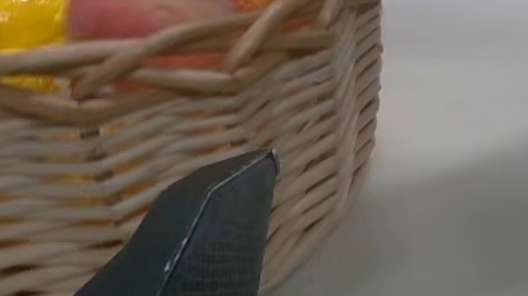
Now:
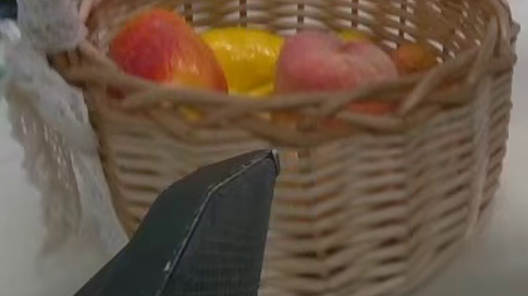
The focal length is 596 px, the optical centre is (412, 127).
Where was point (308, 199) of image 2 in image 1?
[107, 195]
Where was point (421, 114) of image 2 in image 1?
[259, 66]
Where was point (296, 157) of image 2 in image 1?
[78, 139]
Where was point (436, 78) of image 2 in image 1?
[276, 16]
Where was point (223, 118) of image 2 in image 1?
out of view
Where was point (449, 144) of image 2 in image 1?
[303, 102]
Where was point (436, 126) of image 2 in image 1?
[282, 80]
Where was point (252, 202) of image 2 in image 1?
on the gripper
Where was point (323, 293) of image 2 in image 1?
out of view
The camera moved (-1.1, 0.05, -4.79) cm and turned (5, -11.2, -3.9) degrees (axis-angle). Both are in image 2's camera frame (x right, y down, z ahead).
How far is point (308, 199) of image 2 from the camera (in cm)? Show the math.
In image 1: (107, 195)
Lens distortion: small
Without the rotation = (107, 195) rotated by (-5, 11.2, 3.9) degrees = (234, 225)
Parallax in x = 234 − 308 = -74 px
Pixels from centre = 234 − 412 = -178 px
Depth = (focal length × move right − pixels from centre × move ahead) / parallax = (596 × (-1.1) − (-178) × (-4.79)) / (-74) = (-655.6 − 852.62) / (-74) = -1508.22 / (-74) = 20.4 cm
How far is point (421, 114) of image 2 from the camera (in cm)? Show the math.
In image 1: (259, 66)
Lens distortion: small
Without the rotation = (259, 66) rotated by (-5, 11.2, 3.9) degrees = (382, 113)
Parallax in x = 382 − 421 = -39 px
Pixels from centre = 382 − 412 = -30 px
Depth = (focal length × move right − pixels from centre × move ahead) / parallax = (596 × (-1.1) − (-30) × (-4.79)) / (-39) = (-655.6 − 143.7) / (-39) = -799.3 / (-39) = 20.5 cm
